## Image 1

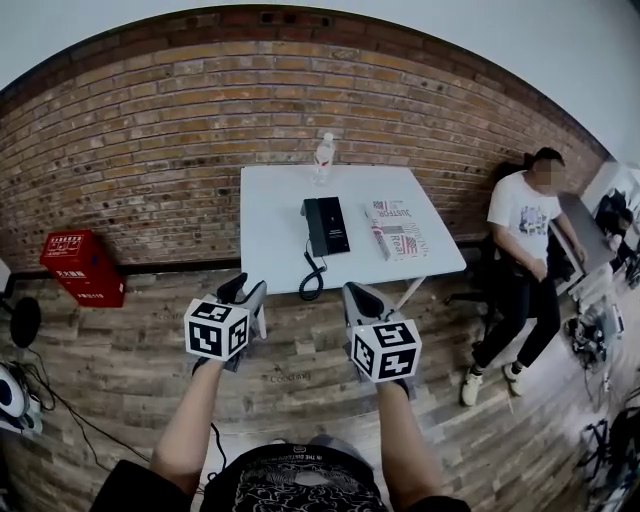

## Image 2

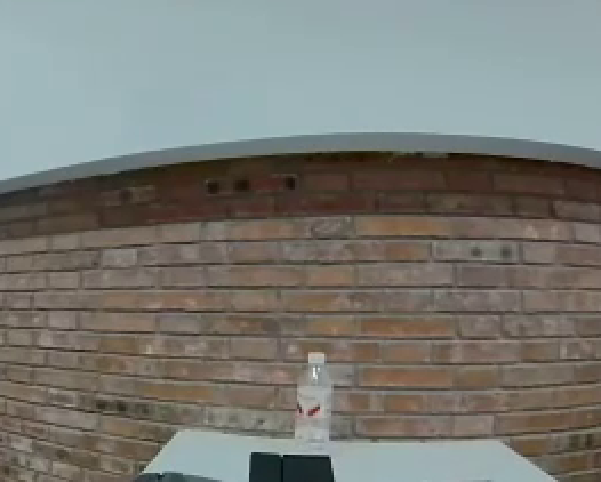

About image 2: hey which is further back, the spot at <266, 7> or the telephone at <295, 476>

spot at <266, 7>

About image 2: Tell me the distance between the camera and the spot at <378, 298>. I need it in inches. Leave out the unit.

33.8

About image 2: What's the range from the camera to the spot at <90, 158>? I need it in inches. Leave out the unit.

29.4

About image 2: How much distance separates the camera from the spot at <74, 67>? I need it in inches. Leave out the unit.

31.5

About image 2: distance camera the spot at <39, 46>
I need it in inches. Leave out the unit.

32.1

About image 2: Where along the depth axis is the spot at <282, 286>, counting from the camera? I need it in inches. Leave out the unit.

33.5

